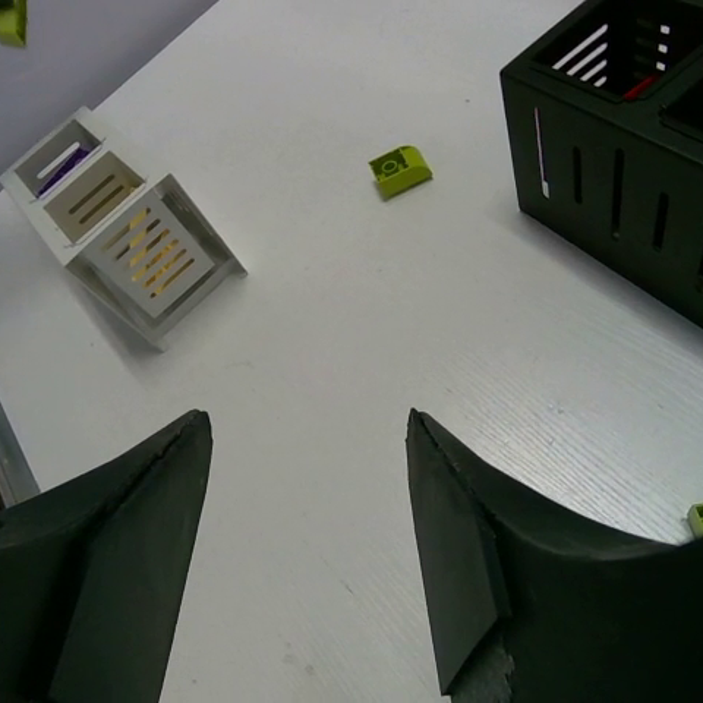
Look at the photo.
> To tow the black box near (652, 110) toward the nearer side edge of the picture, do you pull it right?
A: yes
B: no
A
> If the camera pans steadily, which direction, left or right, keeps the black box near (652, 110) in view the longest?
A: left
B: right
B
